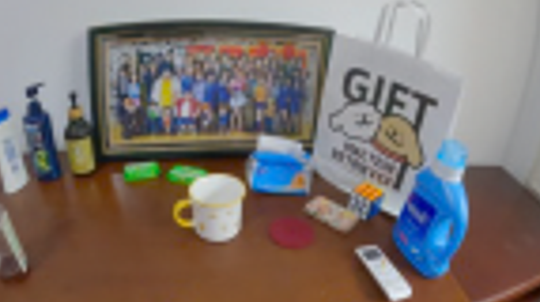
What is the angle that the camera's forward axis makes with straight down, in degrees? Roughly 62°
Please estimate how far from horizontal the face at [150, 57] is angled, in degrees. Roughly 78°
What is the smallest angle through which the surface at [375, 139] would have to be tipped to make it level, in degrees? Roughly 88°
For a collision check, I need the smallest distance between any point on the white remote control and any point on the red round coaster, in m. Roughly 0.08 metres
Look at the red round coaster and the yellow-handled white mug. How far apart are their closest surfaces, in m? Roughly 0.06 metres
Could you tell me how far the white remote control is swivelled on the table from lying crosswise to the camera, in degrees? Roughly 69°
